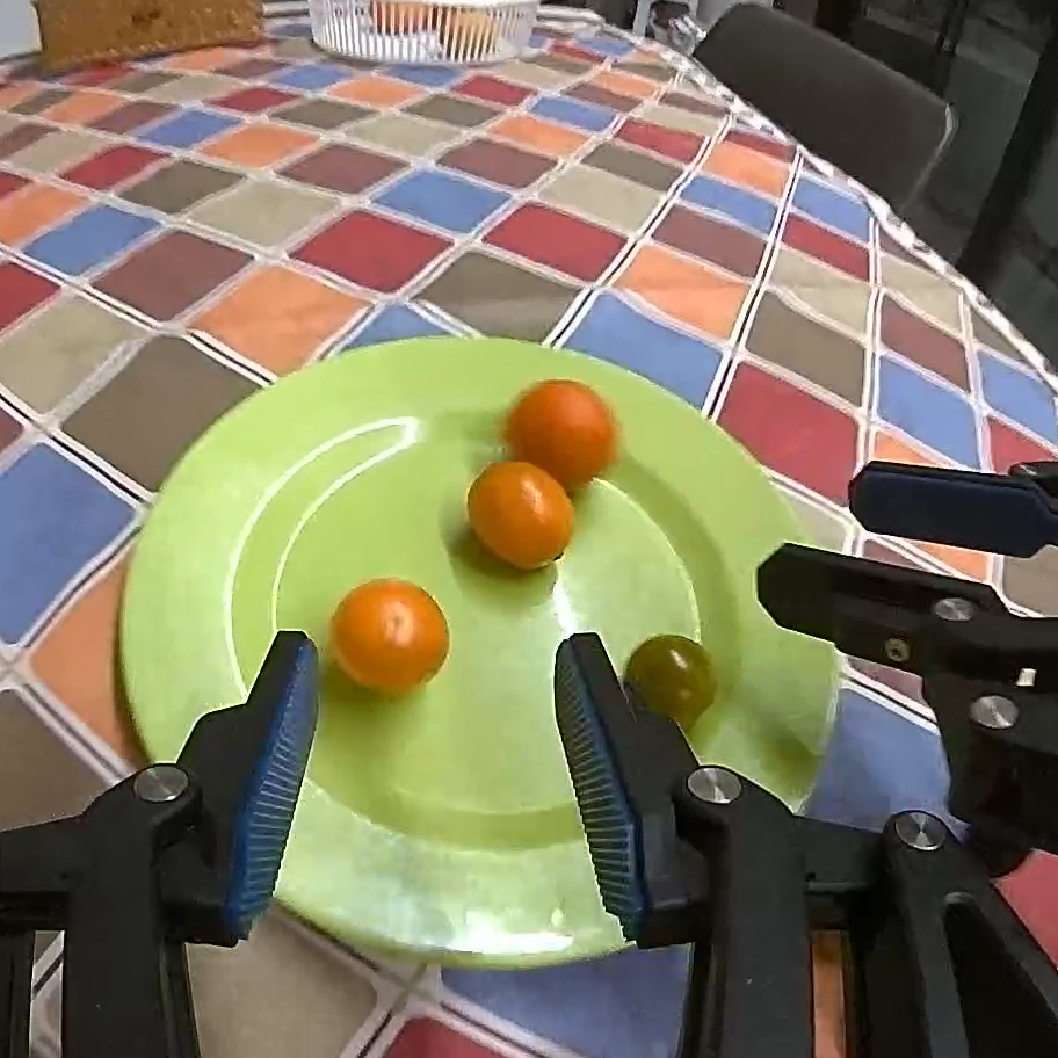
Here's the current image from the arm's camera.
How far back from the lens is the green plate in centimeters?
16.4
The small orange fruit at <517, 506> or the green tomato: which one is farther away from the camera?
small orange fruit
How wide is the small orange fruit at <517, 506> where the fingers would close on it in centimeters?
3.5
